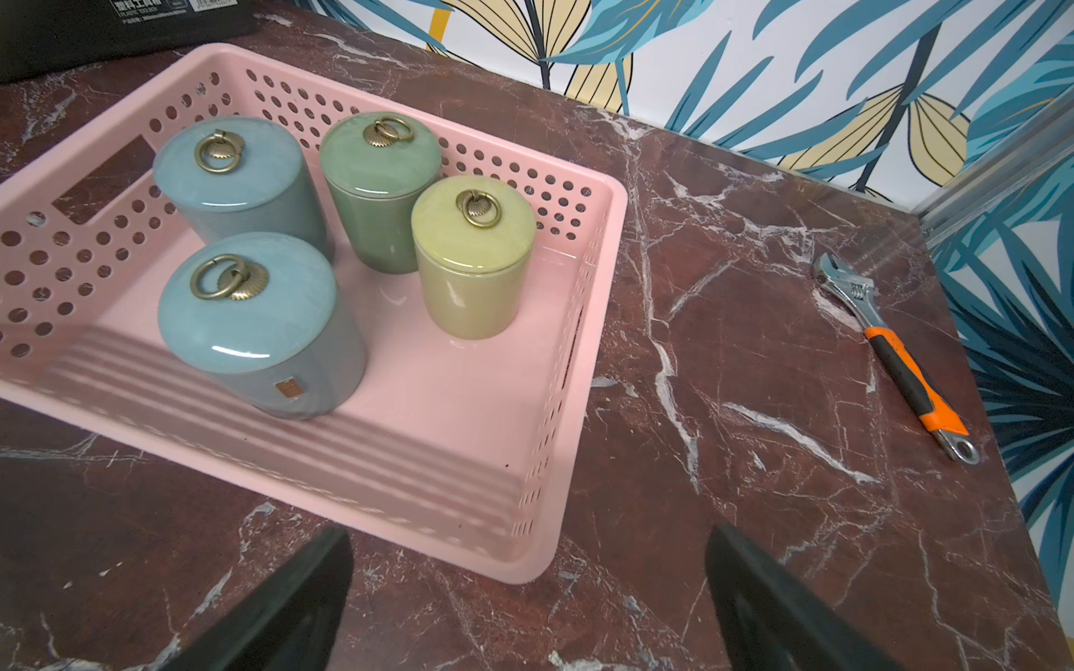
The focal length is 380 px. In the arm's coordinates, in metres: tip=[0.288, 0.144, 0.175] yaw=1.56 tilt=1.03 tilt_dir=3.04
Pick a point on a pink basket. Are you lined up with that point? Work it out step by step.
Pink basket: at (580, 349)
Spot straight below the gripper: (499, 561)
Offset right in the picture ≈ 0.041 m
Offset up in the picture ≈ 0.099 m
Picture right, in the arm's axes = (cos(yaw), sin(yaw)) = (cos(1.56), sin(1.56)) = (0.011, 1.000)
Picture up, in the arm's axes = (-sin(yaw), cos(yaw)) = (-1.000, 0.011)
Move = offset right × picture right + offset up × picture up = 0.041 × (0.011, 1.000) + 0.099 × (-1.000, 0.011) = (-0.099, 0.042) m
New position = tip + move = (0.288, 0.144) + (-0.099, 0.042) = (0.189, 0.186) m
Length of the move = √((-0.099)² + 0.042²) = 0.108 m
Lined up (within 0.02 m)? 0.108 ≥ 0.02, so no
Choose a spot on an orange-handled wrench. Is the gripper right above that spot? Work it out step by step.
Orange-handled wrench: at (895, 349)
Spot straight below the gripper: (499, 561)
Offset right in the picture ≈ 0.363 m
Offset up in the picture ≈ 0.168 m
Picture right, in the arm's axes = (cos(yaw), sin(yaw)) = (cos(1.56), sin(1.56)) = (0.011, 1.000)
Picture up, in the arm's axes = (-sin(yaw), cos(yaw)) = (-1.000, 0.011)
Move = offset right × picture right + offset up × picture up = 0.363 × (0.011, 1.000) + 0.168 × (-1.000, 0.011) = (-0.164, 0.365) m
New position = tip + move = (0.288, 0.144) + (-0.164, 0.365) = (0.124, 0.509) m
Length of the move = √((-0.164)² + 0.365²) = 0.400 m
Lined up (within 0.02 m)? 0.400 ≥ 0.02, so no
